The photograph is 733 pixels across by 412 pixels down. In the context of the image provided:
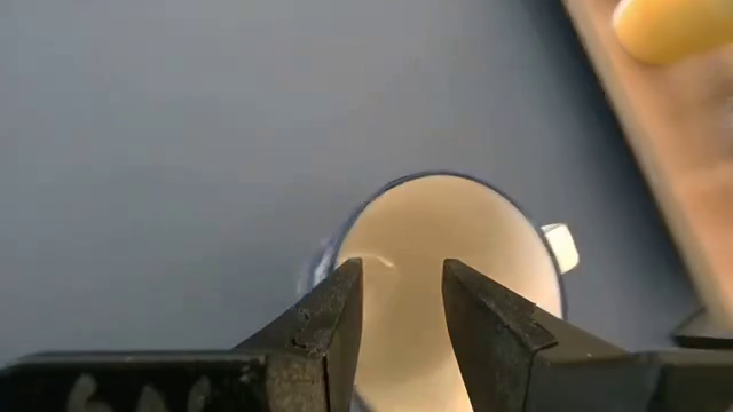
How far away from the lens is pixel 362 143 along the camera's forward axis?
0.766ft

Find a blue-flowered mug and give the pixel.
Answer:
(447, 252)

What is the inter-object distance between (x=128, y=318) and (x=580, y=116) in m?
0.348

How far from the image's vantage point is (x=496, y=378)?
7.2 centimetres

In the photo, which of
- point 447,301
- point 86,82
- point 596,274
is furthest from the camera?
point 596,274

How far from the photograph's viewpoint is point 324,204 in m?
0.215

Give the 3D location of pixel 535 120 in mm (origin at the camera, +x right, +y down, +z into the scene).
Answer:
(131, -70, 292)

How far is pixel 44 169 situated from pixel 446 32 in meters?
0.264

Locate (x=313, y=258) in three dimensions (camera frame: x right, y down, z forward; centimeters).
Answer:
(-3.1, 2.7, 20.6)

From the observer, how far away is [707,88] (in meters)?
0.317

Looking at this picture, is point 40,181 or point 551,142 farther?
point 551,142

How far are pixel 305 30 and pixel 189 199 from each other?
13.1 centimetres

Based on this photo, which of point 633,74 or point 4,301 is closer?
point 4,301

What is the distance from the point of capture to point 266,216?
202 millimetres

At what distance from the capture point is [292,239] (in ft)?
0.670

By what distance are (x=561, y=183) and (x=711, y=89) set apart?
0.173 m

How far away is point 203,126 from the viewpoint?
0.662ft

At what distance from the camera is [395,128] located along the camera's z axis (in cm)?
24.5
